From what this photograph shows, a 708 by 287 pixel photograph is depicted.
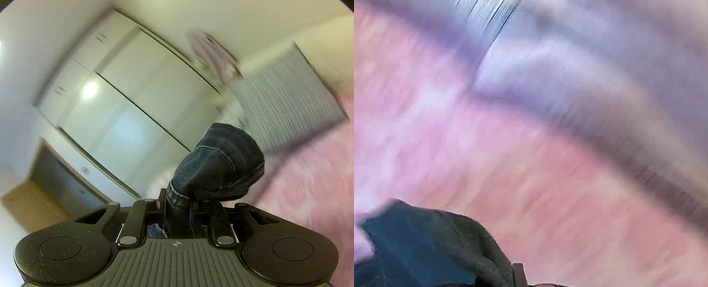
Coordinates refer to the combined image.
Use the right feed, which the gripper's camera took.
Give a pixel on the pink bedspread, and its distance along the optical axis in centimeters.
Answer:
(428, 131), 41.9 centimeters

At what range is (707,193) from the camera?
1.565 ft

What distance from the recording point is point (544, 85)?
47.5 centimetres

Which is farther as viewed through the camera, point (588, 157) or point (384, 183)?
point (588, 157)

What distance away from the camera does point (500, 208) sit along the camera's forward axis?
389 mm

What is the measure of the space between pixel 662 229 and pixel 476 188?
27.3 cm

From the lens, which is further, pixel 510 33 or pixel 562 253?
pixel 510 33

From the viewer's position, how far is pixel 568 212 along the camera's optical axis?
423 mm

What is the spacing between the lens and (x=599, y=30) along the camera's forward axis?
1.420ft

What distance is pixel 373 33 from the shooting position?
1.646 feet

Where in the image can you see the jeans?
(437,244)

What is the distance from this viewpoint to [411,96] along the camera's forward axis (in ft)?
1.466

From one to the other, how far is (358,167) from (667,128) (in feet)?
1.292

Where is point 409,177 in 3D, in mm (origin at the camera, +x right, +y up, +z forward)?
(-134, -35, 369)

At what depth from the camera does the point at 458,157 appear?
41.2 cm

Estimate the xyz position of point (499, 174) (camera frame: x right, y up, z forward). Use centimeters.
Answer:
(-3.7, -3.6, 42.0)

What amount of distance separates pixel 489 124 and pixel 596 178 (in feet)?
0.540

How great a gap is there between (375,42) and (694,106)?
0.470m
